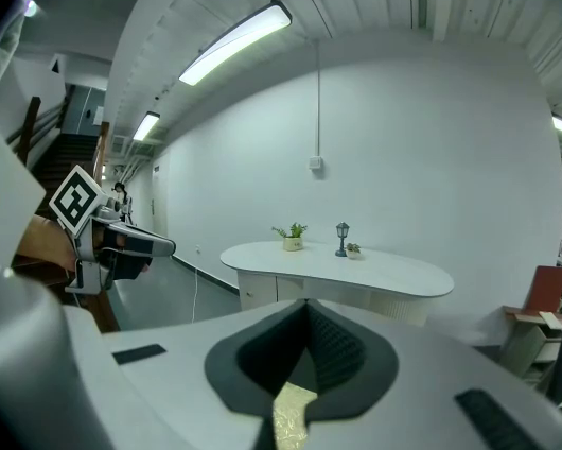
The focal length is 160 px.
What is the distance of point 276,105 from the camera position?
1.073 metres

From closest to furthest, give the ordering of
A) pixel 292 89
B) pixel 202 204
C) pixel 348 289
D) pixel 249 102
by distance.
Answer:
1. pixel 348 289
2. pixel 292 89
3. pixel 249 102
4. pixel 202 204

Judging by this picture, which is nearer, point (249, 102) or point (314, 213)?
point (314, 213)

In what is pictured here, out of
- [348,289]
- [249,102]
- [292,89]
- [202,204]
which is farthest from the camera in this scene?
[202,204]

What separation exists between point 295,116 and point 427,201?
3.316 ft

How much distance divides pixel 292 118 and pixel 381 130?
0.613 meters

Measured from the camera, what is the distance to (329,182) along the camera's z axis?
3.045ft

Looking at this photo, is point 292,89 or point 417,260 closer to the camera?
point 417,260

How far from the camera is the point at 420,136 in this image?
0.606 meters

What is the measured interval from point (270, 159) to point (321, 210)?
1.776 feet

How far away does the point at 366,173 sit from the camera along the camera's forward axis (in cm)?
80.2

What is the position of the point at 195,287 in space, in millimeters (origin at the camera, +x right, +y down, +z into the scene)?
(-1266, 900, 2193)

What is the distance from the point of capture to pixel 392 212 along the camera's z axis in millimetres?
746

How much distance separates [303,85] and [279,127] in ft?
1.212

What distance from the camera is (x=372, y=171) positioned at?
30.75 inches

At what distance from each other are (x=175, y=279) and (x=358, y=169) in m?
2.975

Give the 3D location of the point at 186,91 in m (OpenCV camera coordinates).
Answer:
(-1.398, -1.823, 1.728)

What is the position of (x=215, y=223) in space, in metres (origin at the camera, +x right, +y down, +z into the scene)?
(-0.663, -0.014, 1.604)

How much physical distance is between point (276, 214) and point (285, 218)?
84mm

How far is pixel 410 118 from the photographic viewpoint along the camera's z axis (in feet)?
2.018

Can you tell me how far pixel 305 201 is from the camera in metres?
1.026

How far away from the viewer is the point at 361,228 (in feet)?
2.799

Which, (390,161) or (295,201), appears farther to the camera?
(295,201)
